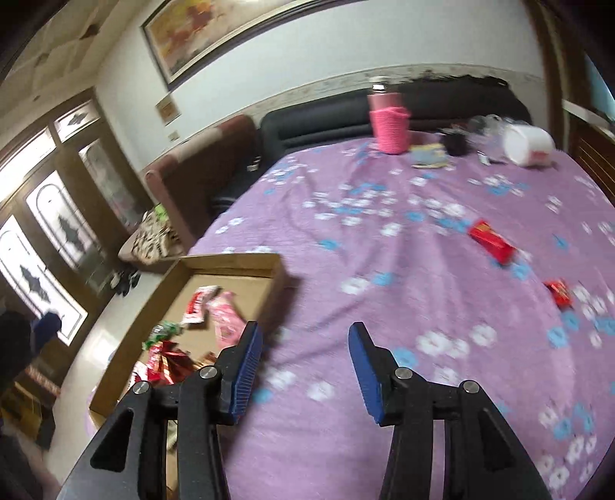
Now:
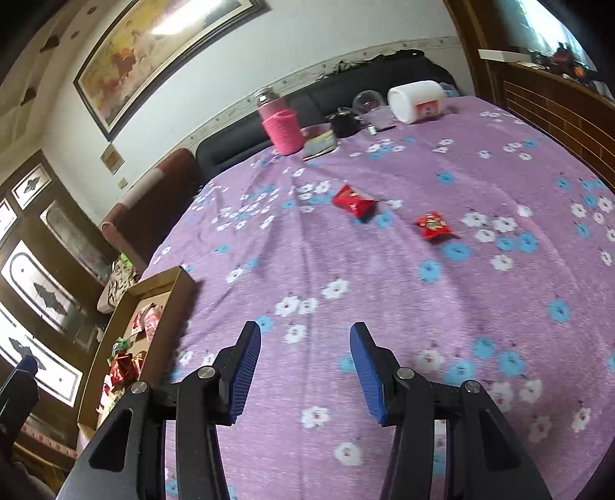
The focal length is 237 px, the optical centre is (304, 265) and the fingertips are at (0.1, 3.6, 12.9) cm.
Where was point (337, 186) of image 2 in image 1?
[471, 216]
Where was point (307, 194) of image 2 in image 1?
[436, 211]
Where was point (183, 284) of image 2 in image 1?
[280, 277]
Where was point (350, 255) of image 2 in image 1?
[494, 301]
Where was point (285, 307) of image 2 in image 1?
[431, 344]
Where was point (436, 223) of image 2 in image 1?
[562, 290]
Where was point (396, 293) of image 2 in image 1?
[532, 351]
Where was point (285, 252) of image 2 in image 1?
[424, 277]
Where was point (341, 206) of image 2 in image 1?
[478, 241]
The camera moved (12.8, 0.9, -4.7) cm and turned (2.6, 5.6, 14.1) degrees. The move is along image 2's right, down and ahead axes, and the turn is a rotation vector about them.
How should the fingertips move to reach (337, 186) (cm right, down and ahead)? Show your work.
Same point in image 1: (471, 216)
Lens distortion: too large to triangulate
Depth by eye ≈ 32.4 cm
Right of the camera ≈ 4.8 cm
Down from the camera ≈ -11.3 cm
From the fingertips = (right, down, depth) − fingertips = (4.8, -11.3, 32.4) − (0.1, 3.6, 12.9) = (4.7, -14.9, 19.5) cm
Between the fingers? no
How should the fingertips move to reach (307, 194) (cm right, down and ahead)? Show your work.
Same point in image 1: (436, 211)
Lens distortion: too large to triangulate
Depth by eye ≈ 35.3 cm
Right of the camera ≈ 0.6 cm
Down from the camera ≈ -11.0 cm
From the fingertips = (right, down, depth) − fingertips = (0.6, -11.0, 35.3) − (0.1, 3.6, 12.9) = (0.5, -14.6, 22.4) cm
Between the fingers? no
